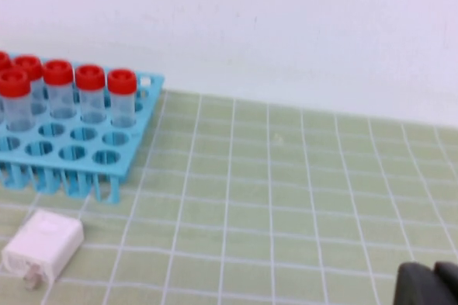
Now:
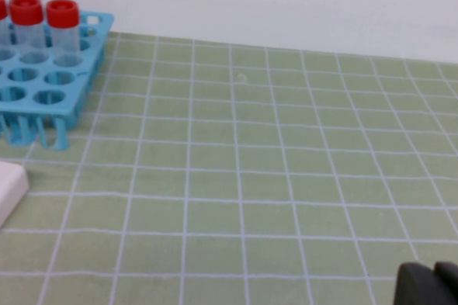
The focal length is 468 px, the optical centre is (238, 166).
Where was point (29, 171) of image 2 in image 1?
[84, 224]
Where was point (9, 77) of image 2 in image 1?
[71, 135]
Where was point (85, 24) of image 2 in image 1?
[139, 85]
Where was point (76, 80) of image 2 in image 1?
[130, 141]
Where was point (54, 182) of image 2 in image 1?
[105, 236]
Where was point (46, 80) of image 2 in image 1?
[103, 140]
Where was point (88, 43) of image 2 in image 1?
[142, 104]
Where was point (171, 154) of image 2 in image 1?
[211, 212]
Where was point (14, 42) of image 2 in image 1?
[76, 101]
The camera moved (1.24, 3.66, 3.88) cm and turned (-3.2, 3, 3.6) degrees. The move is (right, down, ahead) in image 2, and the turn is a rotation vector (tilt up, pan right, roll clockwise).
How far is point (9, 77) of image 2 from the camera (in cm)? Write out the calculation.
Same point in image 1: (71, 135)
Lens distortion: small
Without the rotation = (71, 135) rotated by (3.2, -3, -3.6) degrees = (39, 119)
Disparity in y = 119 − 77 = 42 px
Pixels from centre = 119 − 166 = -47 px
Depth = (focal length × move down − pixels from centre × move ahead) ÷ disparity = (468 × 3.66 − (-47) × 3.88) ÷ 42 = (1712.88 − (-182.36)) ÷ 42 = 1895.24 ÷ 42 = 45.1 cm
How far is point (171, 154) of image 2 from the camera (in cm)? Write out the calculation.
Same point in image 1: (211, 212)
Lens distortion: small
Without the rotation = (211, 212) rotated by (3.2, -3, -3.6) degrees = (189, 188)
Disparity in y = 188 − 154 = 34 px
Pixels from centre = 188 − 166 = 22 px
Depth = (focal length × move down − pixels from centre × move ahead) ÷ disparity = (468 × 3.66 − 22 × 3.88) ÷ 34 = (1712.88 − 85.36) ÷ 34 = 1627.52 ÷ 34 = 47.9 cm
